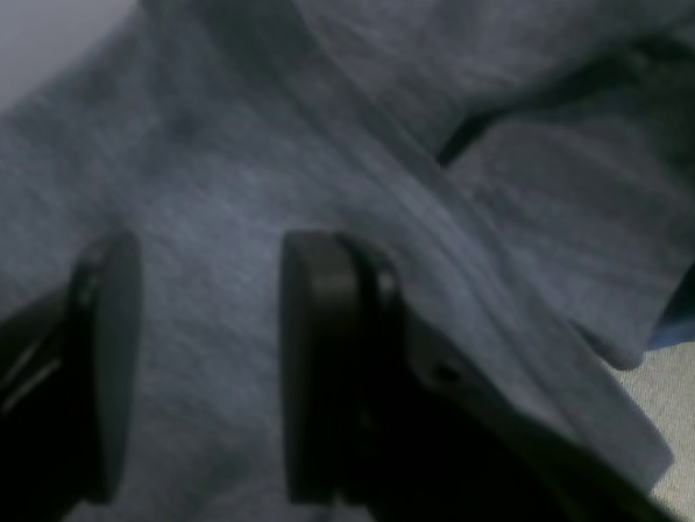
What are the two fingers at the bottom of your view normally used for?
Gripping and picking up objects
How far away does the spot at pixel (624, 16) sit from the point where this was shot? Use a full sentence.
The distance from the camera to the spot at pixel (624, 16) is 11.8 inches.
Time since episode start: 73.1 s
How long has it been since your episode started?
73.1 s
Report the depth value at the grey T-shirt seen at (285, 171). Use a full sentence.
In camera coordinates, the grey T-shirt seen at (285, 171) has a depth of 8.6 inches.
Work out how far the spot at pixel (559, 36) is from the camera's viewpoint. Use a full sentence.
From the lens, the spot at pixel (559, 36) is about 11.2 inches away.
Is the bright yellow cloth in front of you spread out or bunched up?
The cloth is grey, not yellow; it's partly spread out with folds.
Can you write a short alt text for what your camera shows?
A robot's dark gripper fingers hover over a rumpled piece of fabric.
Which has the lower depth value, the spot at pixel (270, 32) or the spot at pixel (135, 498)? Use a full sentence.
In the comparison between the spot at pixel (270, 32) and the spot at pixel (135, 498), the closer to the camera is the spot at pixel (135, 498).
